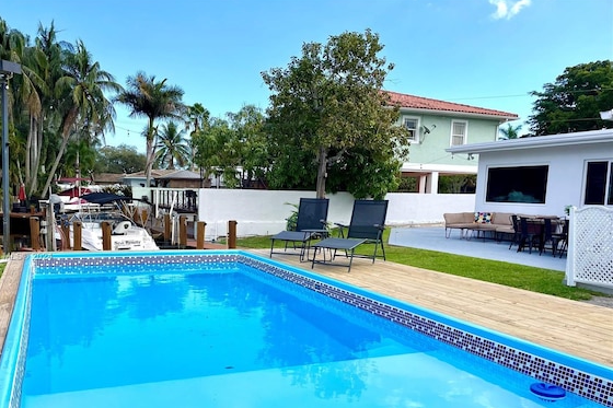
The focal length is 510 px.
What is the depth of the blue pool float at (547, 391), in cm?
402.3
